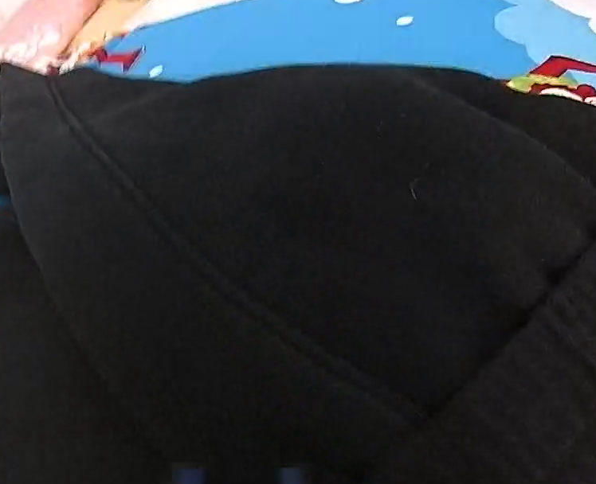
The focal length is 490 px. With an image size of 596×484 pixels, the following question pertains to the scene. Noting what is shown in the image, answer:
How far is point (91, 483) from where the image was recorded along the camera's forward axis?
141mm

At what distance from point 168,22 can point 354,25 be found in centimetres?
22.8

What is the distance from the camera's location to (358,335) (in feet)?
0.47

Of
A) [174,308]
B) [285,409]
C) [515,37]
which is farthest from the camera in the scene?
[515,37]

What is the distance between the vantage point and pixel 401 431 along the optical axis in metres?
0.12

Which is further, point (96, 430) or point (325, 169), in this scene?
point (325, 169)

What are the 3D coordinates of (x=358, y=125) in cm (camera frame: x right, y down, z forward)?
(2.5, -4.8, 19.6)

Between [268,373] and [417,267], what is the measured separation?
5.8 cm

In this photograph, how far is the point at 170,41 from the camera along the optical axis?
430mm

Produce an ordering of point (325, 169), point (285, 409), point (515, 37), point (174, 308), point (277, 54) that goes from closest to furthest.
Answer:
point (285, 409) < point (174, 308) < point (325, 169) < point (515, 37) < point (277, 54)

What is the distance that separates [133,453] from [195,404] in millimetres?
29

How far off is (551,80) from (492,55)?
0.143 feet

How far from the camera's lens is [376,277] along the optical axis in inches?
6.06

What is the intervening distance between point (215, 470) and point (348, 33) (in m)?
0.31

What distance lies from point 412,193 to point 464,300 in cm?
4.4

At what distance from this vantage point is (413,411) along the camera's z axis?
127 millimetres

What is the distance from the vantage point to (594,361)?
4.60 inches

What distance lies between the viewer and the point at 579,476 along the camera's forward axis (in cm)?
9.9

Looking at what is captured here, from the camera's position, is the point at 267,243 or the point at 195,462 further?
the point at 267,243

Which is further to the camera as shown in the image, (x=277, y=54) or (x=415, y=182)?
(x=277, y=54)

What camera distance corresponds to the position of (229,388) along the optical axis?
0.470 feet

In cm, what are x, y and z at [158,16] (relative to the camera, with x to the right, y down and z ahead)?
(-18.7, -33.9, 64.2)

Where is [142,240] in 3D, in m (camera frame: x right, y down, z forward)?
(-0.059, -0.002, 0.182)
